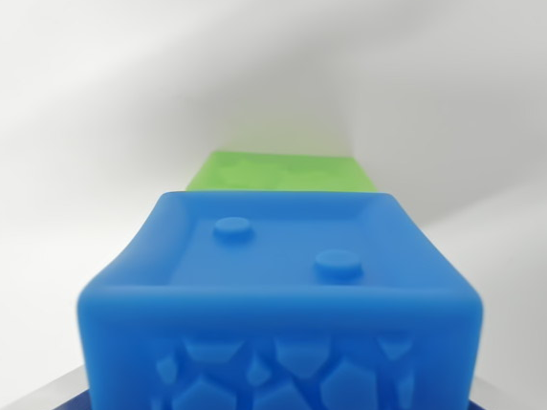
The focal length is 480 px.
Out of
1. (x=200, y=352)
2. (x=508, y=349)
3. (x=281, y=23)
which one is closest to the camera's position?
(x=200, y=352)

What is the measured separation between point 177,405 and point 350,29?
0.134m

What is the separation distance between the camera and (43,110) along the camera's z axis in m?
0.174

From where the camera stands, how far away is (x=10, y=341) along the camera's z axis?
20.1cm

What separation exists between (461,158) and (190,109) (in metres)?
0.099

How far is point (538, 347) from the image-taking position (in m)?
0.197

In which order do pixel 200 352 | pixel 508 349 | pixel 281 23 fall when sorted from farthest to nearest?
pixel 508 349, pixel 281 23, pixel 200 352

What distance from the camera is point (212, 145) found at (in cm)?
17.6

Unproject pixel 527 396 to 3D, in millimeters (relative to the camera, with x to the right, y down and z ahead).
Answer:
(108, 81, 204)

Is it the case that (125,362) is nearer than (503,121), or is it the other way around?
(125,362)

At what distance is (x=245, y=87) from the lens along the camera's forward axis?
0.170m

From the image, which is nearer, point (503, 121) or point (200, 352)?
point (200, 352)

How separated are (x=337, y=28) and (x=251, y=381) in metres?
0.128

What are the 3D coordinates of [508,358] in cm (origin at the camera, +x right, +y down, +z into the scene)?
(9.7, 6.4, 19.9)

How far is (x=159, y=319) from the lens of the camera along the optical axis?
68 millimetres

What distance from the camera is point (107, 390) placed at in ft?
0.237

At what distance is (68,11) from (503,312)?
0.195 meters

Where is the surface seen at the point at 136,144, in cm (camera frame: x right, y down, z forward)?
(-4.9, -2.2, 17.7)

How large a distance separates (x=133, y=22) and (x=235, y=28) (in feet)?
0.112

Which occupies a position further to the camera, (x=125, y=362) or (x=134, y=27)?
(x=134, y=27)

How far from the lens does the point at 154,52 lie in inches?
6.59

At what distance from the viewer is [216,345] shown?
0.069 metres

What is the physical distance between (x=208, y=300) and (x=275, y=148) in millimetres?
113
